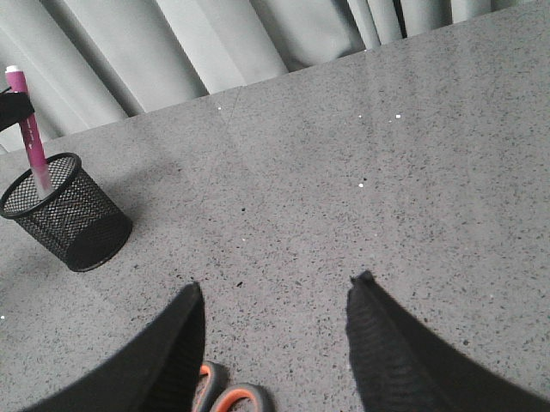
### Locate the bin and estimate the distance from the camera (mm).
(70, 219), 410 millimeters

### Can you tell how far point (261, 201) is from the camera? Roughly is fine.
Close to 423 millimeters.

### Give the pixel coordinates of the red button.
I can't find the red button in this picture.

